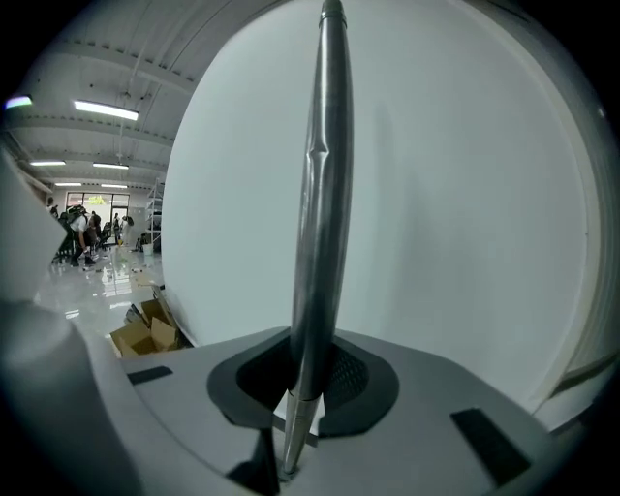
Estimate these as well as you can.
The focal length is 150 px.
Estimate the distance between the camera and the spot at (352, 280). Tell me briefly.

The depth is 18.0 cm.

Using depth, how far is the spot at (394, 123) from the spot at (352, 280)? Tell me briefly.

I'd say 21.9 cm.

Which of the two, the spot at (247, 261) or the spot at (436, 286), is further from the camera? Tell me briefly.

the spot at (247, 261)

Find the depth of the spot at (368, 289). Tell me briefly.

17.1 cm.

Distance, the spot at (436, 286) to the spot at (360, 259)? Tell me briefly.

Somewhere around 9.8 cm.

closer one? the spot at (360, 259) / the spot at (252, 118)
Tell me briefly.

Closer: the spot at (360, 259)

